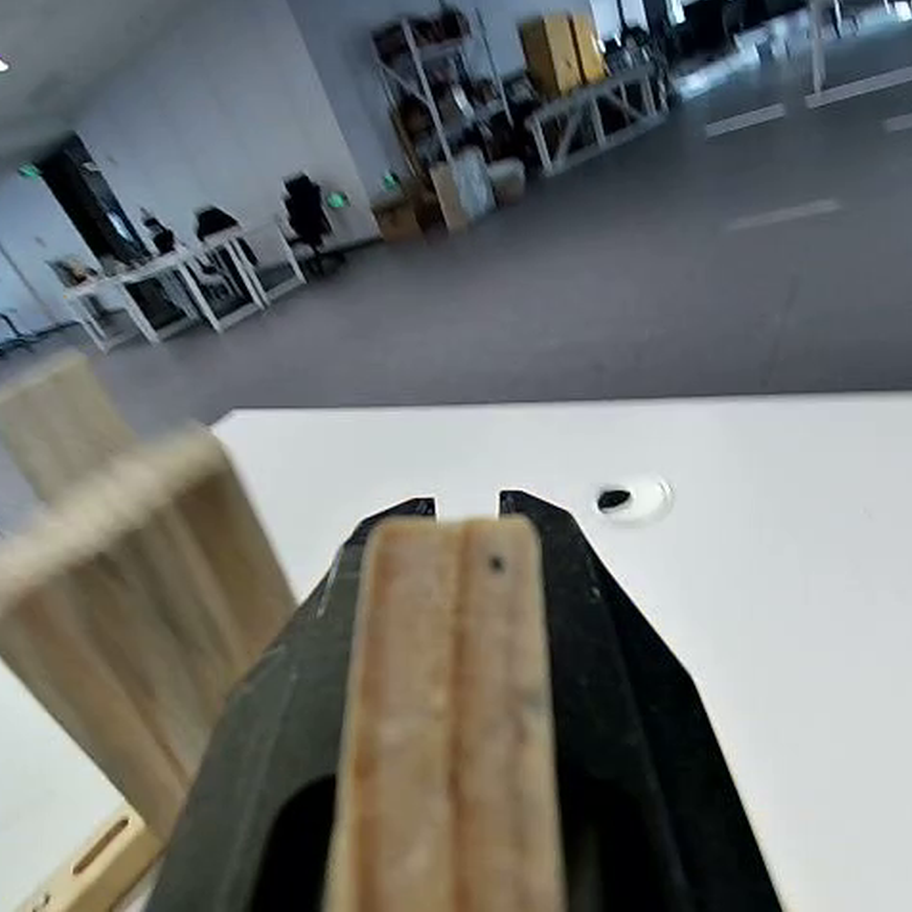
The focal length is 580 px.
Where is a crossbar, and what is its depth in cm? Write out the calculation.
Position in the image: (441, 761)
Opposite edges: (345, 713), (552, 713)
Size in the image = 552 - 345 = 207 px
True size ~ 1.8 cm
Depth = focal length * true size / size in the image = 580 * 1.8 / 207 = 5.0 cm
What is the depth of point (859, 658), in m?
0.25
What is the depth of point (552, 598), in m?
0.06
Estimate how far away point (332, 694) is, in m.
0.06
